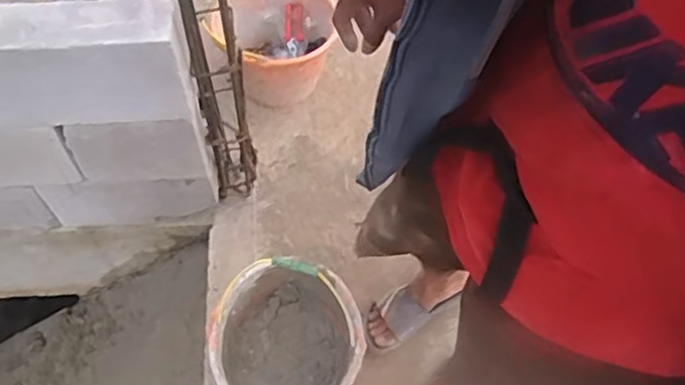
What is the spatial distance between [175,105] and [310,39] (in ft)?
2.384

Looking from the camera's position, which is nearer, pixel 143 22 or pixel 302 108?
pixel 143 22

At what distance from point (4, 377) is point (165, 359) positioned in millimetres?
972

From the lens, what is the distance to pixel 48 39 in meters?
1.011

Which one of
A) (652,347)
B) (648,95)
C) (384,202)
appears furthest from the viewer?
(384,202)

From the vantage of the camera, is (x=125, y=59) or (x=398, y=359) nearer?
(x=125, y=59)

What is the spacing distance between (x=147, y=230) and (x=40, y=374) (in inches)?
33.02

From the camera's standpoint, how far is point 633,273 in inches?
17.14

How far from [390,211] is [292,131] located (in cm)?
90.3

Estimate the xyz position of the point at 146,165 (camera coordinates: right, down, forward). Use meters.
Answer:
(-0.402, -0.056, 1.311)

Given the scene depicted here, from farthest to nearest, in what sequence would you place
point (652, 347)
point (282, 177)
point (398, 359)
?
point (282, 177) > point (398, 359) > point (652, 347)

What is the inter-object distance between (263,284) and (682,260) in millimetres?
1046

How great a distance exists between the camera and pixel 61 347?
6.457 feet

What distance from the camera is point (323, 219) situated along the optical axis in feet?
5.218

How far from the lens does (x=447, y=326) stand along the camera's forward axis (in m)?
1.444

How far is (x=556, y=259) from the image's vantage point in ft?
1.672

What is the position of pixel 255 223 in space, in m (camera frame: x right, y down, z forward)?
(-0.213, 0.077, 1.573)

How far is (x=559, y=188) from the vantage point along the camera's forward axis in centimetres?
44.3

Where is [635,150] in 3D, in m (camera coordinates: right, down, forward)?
(0.150, -0.021, 0.347)

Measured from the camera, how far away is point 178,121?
1193 millimetres

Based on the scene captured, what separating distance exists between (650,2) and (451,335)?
3.985 feet

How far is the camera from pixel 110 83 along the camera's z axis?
1.097 metres

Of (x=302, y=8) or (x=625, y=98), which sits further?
(x=302, y=8)
